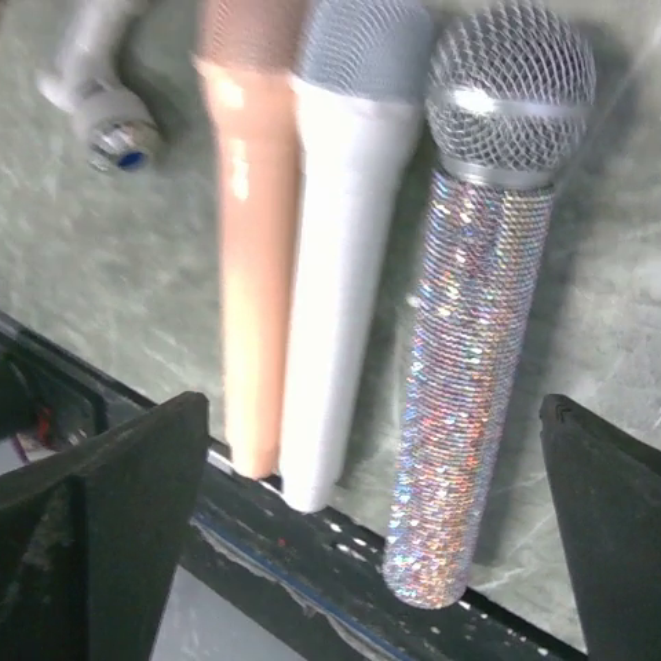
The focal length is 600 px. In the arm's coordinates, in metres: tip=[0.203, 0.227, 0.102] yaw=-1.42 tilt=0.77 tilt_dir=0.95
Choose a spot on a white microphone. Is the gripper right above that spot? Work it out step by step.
White microphone: at (361, 72)
Where the gripper would land: (497, 323)
Gap right in the picture ≈ -0.045 m
Gap up in the picture ≈ 0.079 m
Picture right, in the arm's axes = (cos(yaw), sin(yaw)) = (cos(-1.42), sin(-1.42)) = (0.150, -0.989)
Picture up, in the arm's axes = (-sin(yaw), cos(yaw)) = (0.989, 0.150)
Move = gap right × picture right + gap up × picture up = -0.045 × (0.150, -0.989) + 0.079 × (0.989, 0.150) = (0.071, 0.056) m
Goal = tip + move = (0.203, 0.227) + (0.071, 0.056) = (0.274, 0.283) m
Distance to move = √(0.071² + 0.056²) = 0.090 m
Lined up (within 0.02 m)? 0.090 ≥ 0.02, so no
